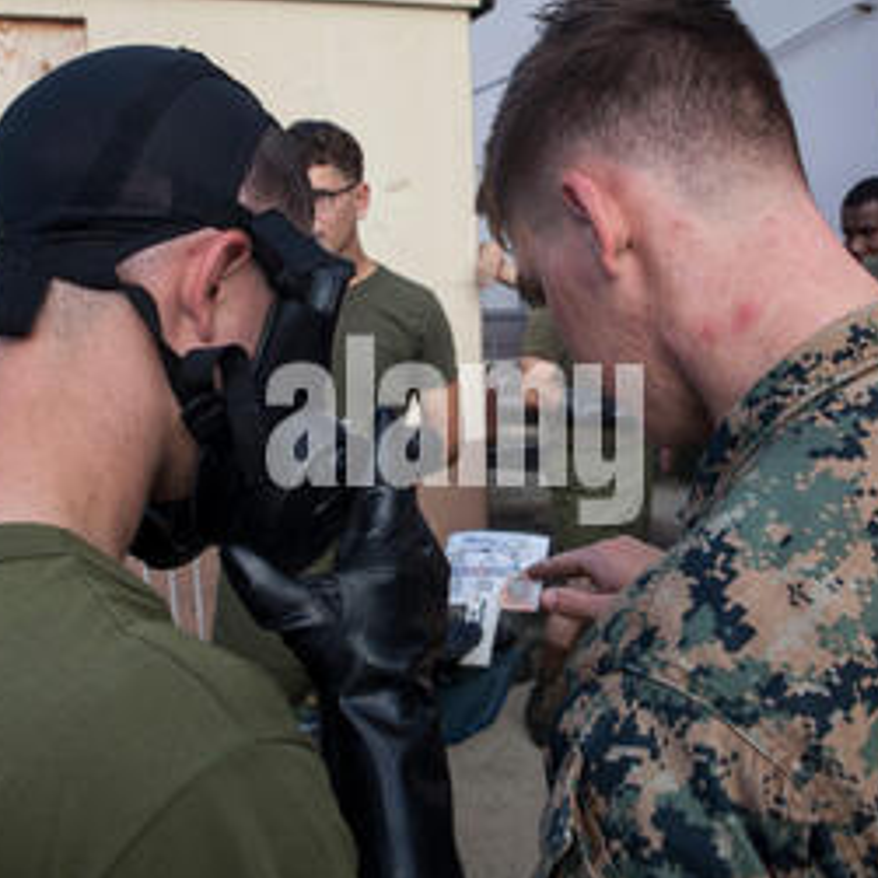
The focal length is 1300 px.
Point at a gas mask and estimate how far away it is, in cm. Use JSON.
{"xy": [131, 201], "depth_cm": 75.8}
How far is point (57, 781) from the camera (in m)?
0.627
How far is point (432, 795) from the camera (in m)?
0.867
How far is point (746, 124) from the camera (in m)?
0.860
